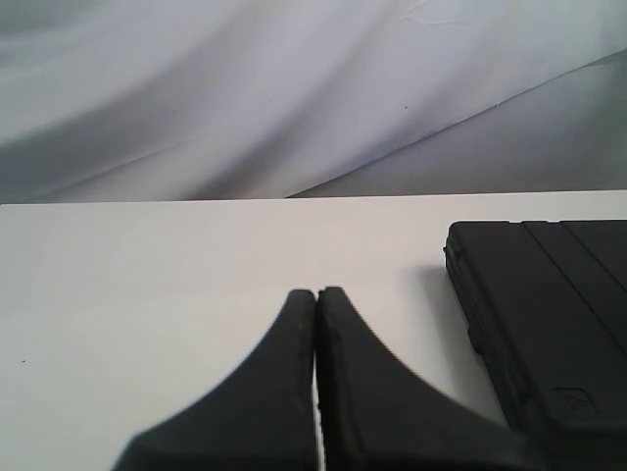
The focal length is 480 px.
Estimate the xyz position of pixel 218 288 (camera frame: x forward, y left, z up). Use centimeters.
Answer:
(50.6, 9.7, -7.9)

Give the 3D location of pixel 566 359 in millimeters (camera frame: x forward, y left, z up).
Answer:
(325, -170, -97)

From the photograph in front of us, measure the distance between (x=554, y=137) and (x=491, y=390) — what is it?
0.74 meters

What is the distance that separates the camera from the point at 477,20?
0.87m

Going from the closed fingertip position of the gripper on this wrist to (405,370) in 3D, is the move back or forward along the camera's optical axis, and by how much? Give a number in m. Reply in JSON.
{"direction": "back", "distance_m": 0.039}

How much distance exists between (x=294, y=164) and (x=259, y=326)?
1.829 ft

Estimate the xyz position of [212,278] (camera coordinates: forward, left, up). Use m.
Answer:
(0.526, 0.109, -0.070)

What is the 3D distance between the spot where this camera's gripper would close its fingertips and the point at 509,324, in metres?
0.28

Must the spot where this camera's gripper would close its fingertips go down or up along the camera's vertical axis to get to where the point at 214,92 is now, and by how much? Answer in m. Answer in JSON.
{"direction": "up", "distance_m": 0.259}

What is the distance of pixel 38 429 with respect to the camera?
35.4cm

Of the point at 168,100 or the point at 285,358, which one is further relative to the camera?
the point at 168,100

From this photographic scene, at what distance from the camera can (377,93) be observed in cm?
91.5

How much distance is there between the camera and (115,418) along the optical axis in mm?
361

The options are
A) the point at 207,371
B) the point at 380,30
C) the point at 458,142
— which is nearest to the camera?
the point at 207,371

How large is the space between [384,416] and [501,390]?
0.33m

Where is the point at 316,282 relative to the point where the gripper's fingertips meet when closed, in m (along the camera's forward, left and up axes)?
(0.391, -0.004, -0.041)

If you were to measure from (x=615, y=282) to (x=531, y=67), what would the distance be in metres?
0.62

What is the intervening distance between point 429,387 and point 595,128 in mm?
1048

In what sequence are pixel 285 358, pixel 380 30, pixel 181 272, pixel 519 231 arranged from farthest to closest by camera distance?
1. pixel 380 30
2. pixel 181 272
3. pixel 519 231
4. pixel 285 358

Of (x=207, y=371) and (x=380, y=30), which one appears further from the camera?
(x=380, y=30)

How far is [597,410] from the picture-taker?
285 mm

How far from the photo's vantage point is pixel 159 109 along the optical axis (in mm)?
921

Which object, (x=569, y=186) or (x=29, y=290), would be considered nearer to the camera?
(x=29, y=290)

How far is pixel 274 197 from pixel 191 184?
0.17 meters

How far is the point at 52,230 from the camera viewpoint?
647 millimetres

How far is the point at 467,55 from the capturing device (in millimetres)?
894

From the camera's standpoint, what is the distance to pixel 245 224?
2.098 feet
